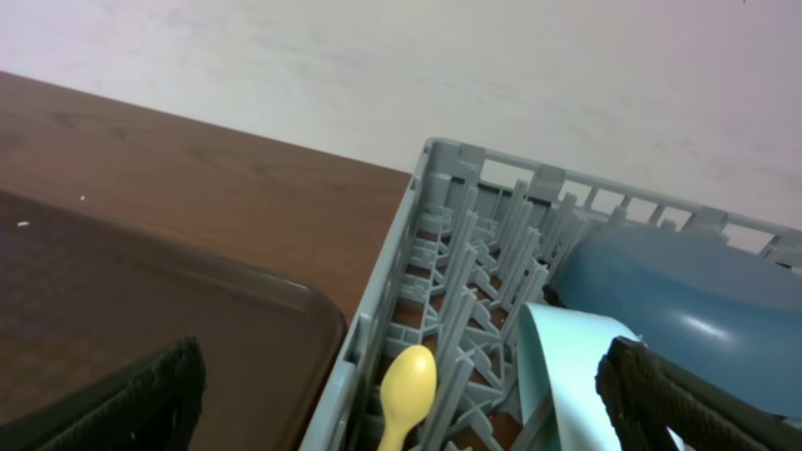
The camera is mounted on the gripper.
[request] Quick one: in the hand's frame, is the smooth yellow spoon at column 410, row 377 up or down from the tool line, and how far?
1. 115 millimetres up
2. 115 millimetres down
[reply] 2. 115 millimetres down
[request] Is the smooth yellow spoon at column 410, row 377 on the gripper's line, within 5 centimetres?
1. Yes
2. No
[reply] 2. No
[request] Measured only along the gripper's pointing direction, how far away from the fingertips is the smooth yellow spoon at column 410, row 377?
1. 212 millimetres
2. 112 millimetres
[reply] 2. 112 millimetres
